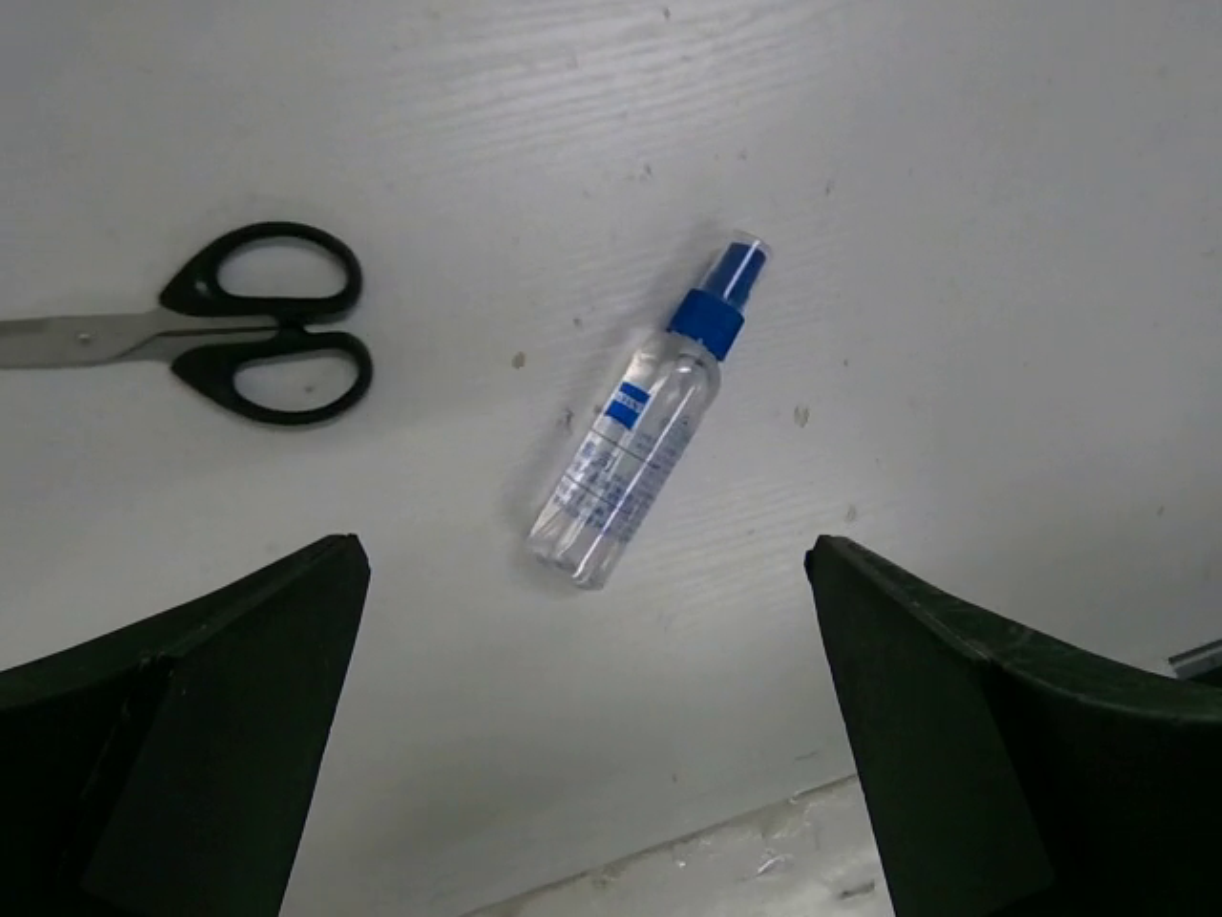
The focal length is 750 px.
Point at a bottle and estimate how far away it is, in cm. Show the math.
Location: (617, 472)
Edge pixels: (560, 568), (757, 238)
Size in pixels = √((757 - 560)² + (568 - 238)²) = 384 px
True size ≈ 12.8 cm
Distance from the camera = focal length × true size / size in pixels = 750 × 12.8 / 384 = 25.0 cm
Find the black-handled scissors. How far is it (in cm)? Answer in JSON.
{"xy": [205, 329], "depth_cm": 23.4}
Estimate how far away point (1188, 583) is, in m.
0.34
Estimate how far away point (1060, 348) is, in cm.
30.0
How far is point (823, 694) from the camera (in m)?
0.31
